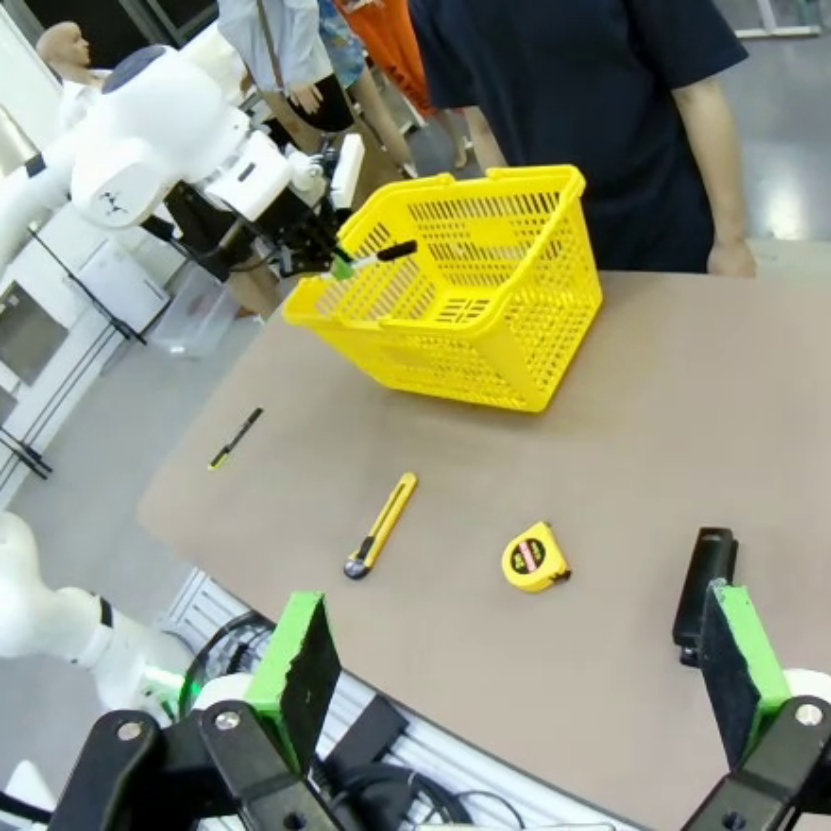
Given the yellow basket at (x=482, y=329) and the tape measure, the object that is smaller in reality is the tape measure.
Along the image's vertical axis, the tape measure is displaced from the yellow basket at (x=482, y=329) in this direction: down.
